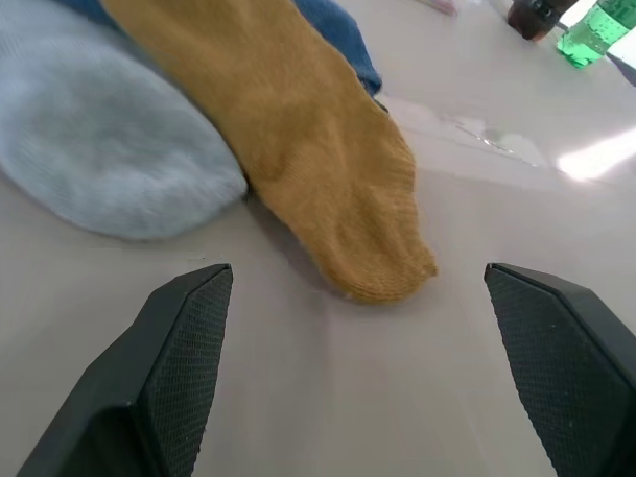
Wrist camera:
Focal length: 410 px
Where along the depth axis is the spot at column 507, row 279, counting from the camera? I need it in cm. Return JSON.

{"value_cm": 9.4}

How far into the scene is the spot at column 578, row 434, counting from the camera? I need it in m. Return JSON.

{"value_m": 0.065}

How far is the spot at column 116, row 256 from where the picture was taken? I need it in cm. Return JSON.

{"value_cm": 12.4}

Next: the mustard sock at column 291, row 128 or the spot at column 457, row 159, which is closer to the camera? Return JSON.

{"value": "mustard sock at column 291, row 128"}

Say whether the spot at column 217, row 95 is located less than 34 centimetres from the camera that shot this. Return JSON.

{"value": true}

